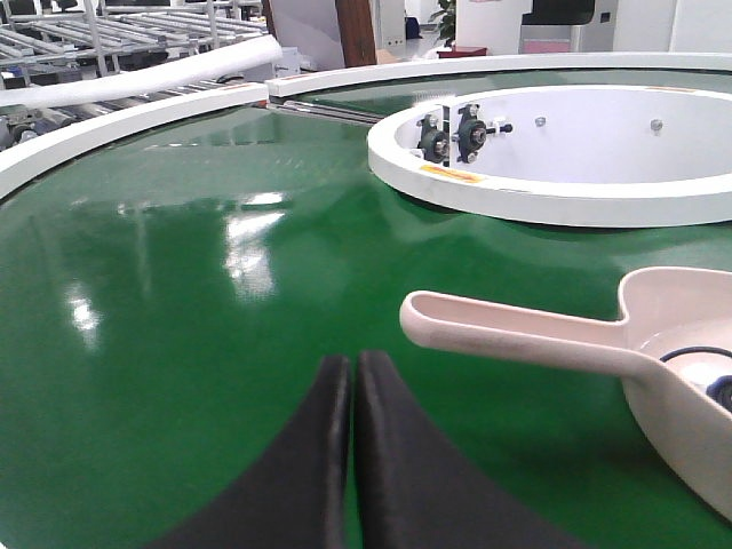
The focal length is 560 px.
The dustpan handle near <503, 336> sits 0.261 m from the camera.
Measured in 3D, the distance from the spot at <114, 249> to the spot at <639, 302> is 0.492 m.
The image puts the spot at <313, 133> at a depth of 1.028 m.
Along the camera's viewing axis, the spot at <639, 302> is 0.362 m out.
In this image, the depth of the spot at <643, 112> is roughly 1.009 m.
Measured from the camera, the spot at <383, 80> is 1.524 m away.
